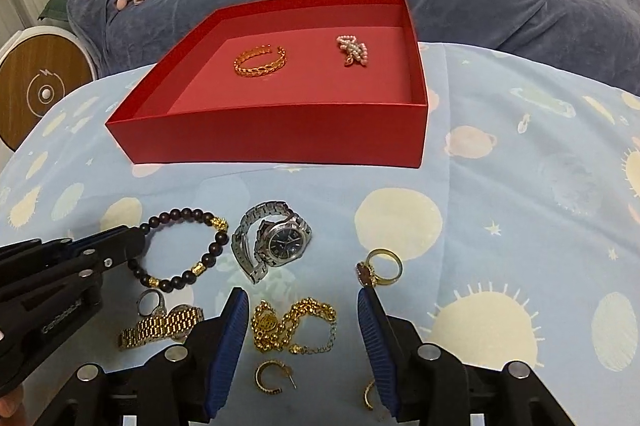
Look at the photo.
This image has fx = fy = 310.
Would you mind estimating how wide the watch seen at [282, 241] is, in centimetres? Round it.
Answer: 4 centimetres
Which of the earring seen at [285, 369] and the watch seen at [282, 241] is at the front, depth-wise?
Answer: the earring
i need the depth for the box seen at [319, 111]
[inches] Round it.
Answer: 7 inches
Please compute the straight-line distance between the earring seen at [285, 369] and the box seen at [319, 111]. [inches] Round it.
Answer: 5 inches
